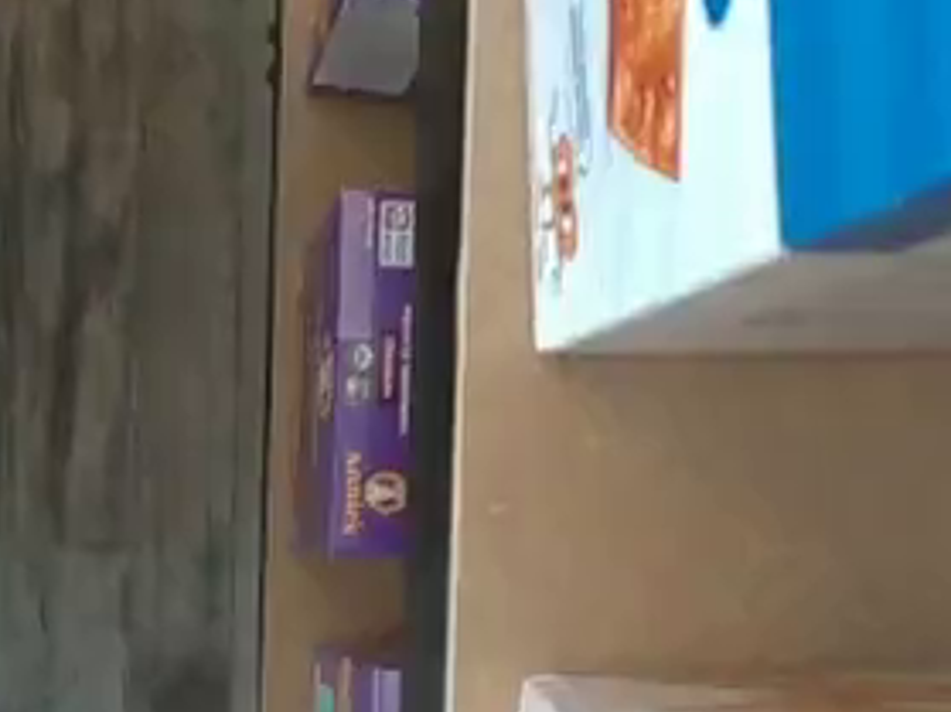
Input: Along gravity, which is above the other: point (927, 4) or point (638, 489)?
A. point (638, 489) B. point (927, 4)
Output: B
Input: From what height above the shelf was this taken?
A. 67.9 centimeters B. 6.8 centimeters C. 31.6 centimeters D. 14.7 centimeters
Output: C
